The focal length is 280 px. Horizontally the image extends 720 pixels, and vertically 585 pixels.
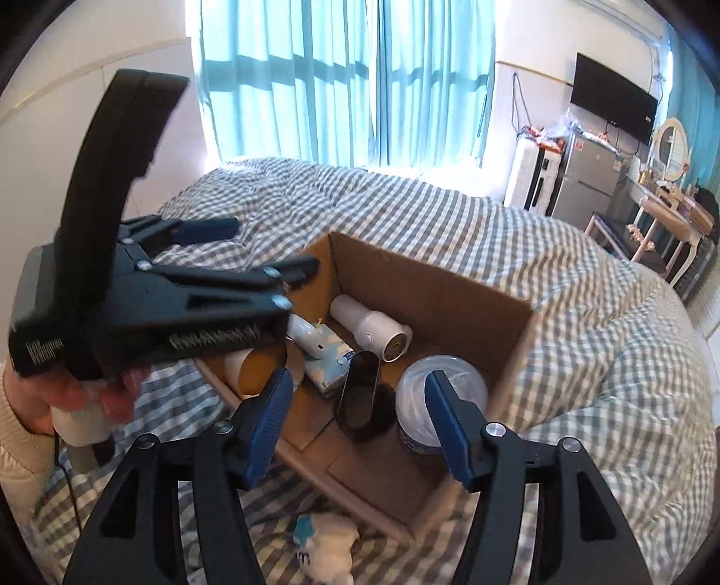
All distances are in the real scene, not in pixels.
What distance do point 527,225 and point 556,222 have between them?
0.085 meters

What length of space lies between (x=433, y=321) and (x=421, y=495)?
0.166 metres

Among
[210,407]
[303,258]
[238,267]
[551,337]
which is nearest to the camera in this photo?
[303,258]

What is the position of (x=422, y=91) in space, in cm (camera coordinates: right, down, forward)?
(48.3, -163.8, 166.3)

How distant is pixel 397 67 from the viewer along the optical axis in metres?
1.587

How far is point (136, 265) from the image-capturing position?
0.295ft

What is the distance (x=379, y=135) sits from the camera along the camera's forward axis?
6.614 ft

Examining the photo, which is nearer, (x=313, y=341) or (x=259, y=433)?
(x=259, y=433)

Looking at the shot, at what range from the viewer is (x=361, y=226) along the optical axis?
447 mm

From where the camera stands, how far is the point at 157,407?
205 millimetres

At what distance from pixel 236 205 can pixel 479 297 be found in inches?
17.97

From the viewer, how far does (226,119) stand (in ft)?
2.810

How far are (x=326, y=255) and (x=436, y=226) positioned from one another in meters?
0.233

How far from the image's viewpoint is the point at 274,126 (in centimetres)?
107.6

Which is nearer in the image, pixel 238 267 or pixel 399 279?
pixel 399 279

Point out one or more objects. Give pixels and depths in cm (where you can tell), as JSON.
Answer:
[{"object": "dark ring-shaped holder", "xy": [360, 396]}, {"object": "open cardboard box", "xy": [431, 283], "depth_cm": 24.1}, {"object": "white bottle", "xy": [371, 328], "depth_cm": 27.2}, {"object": "tissue pack", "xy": [330, 365], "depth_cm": 26.8}, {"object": "clear lid", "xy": [416, 394]}]

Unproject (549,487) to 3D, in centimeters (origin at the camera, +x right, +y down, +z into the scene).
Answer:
(5.6, 5.5, 5.4)

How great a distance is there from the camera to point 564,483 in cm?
4.7
